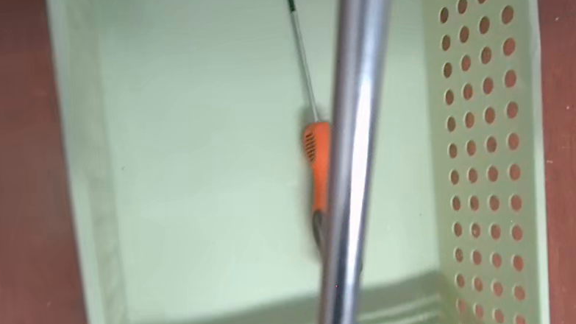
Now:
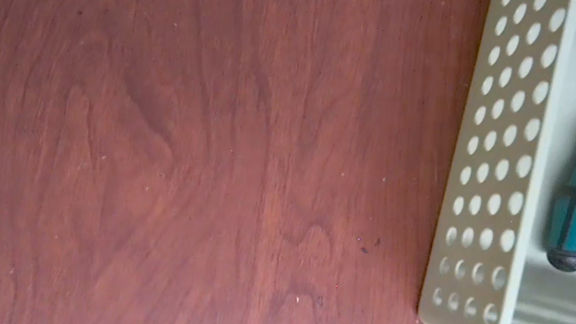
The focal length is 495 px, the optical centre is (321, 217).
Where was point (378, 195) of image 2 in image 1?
[47, 323]
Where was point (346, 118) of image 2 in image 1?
out of view
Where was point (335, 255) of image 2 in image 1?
out of view
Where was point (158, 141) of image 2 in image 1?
out of view
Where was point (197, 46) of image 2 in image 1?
out of view
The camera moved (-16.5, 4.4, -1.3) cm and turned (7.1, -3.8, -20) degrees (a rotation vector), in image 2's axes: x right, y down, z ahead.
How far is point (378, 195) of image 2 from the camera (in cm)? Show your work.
In image 1: (47, 323)
Lens distortion: small, but non-square pixels can throw off triangulation
Depth by eye ≈ 26.4 cm
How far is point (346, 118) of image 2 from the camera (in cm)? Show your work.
In image 1: out of view, so can't triangulate
Depth by eye ≈ 25.8 cm
